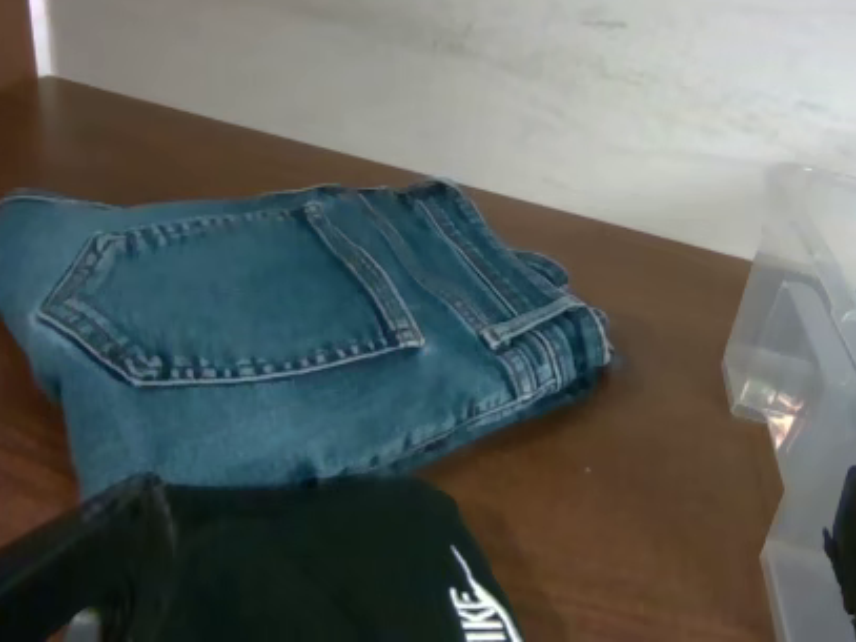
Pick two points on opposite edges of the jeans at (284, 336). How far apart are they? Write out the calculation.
Real size ≈ 28.0 cm
Edges: (19, 343), (603, 329)
Apparent size = √((603 - 19)² + (343 - 329)²) = 584 px
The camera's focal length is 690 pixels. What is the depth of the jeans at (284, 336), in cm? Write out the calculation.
Depth = focal length × real size / apparent size = 690 × 28.0 / 584 = 33.1 cm
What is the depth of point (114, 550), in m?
0.081
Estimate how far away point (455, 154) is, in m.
0.632
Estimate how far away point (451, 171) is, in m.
0.640
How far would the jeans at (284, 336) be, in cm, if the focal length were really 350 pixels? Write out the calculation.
Depth = focal length × real size / apparent size = 350 × 28.0 / 584 = 16.8 cm
